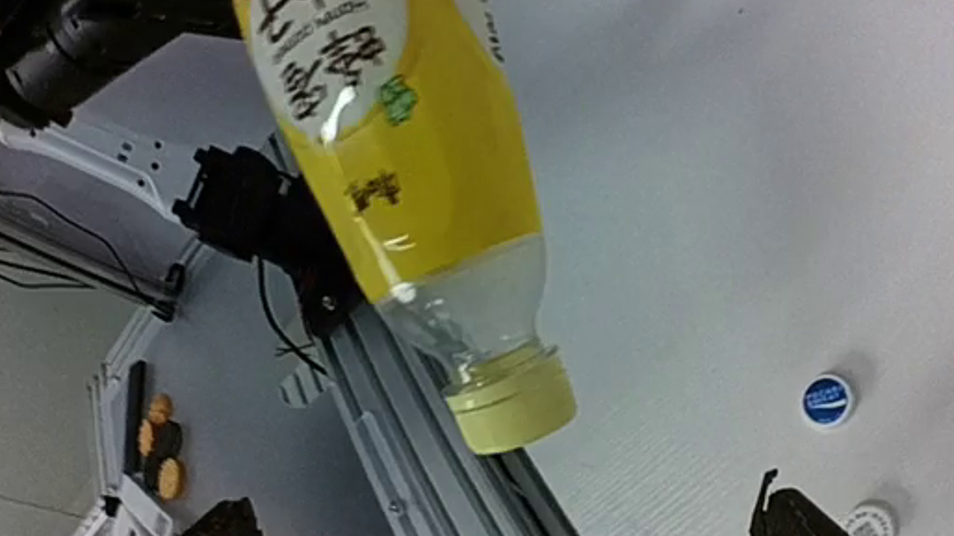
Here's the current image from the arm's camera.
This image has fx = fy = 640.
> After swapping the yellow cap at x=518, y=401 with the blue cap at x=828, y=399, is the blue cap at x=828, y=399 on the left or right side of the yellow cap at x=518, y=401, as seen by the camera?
left
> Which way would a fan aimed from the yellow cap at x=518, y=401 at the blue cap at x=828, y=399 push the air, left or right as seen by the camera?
right
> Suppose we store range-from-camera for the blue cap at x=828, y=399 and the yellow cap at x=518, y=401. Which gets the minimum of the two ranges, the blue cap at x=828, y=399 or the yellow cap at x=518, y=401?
the yellow cap
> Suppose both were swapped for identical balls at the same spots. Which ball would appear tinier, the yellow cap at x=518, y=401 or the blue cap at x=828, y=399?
the blue cap
